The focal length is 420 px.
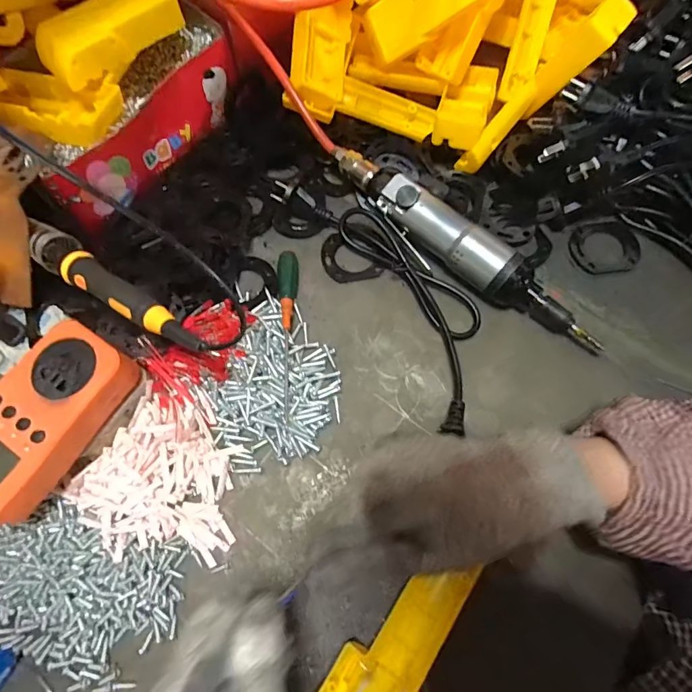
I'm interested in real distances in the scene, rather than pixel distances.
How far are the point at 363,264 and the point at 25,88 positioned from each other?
1.075ft

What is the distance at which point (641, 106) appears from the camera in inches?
13.97

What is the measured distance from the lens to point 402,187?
34.8 cm

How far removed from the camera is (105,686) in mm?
270

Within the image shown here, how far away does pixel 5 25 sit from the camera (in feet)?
1.10

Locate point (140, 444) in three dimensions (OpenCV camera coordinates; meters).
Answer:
(-0.149, 0.071, 0.308)

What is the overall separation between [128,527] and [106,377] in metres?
0.11

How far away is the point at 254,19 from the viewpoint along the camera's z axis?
1.229 feet

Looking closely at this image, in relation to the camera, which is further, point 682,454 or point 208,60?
point 208,60

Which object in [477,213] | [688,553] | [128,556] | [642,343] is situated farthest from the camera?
[477,213]

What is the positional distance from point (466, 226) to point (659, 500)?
0.23 m

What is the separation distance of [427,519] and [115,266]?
0.30 m

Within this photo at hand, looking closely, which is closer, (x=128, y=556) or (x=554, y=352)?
(x=128, y=556)

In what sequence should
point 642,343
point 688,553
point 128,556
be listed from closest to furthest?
point 688,553
point 128,556
point 642,343

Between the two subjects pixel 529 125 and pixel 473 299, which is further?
pixel 529 125

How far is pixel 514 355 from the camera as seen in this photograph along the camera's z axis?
1.137 feet

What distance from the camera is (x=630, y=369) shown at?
0.34m

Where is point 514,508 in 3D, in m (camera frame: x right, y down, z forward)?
(0.084, 0.081, 0.212)

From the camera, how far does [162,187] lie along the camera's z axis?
390 millimetres

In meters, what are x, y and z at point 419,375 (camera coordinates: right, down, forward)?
(0.059, 0.024, 0.339)

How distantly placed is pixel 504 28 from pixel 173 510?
53.9cm

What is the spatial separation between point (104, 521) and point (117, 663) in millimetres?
89

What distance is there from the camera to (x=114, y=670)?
0.27 metres
